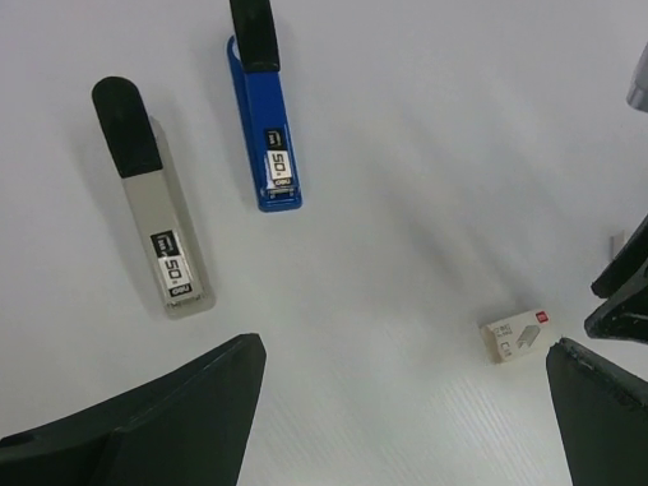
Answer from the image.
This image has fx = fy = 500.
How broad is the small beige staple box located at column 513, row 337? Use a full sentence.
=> The span of the small beige staple box located at column 513, row 337 from edge to edge is 29 millimetres.
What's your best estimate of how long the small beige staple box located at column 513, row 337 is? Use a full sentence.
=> The physical length of the small beige staple box located at column 513, row 337 comes to roughly 54 millimetres.
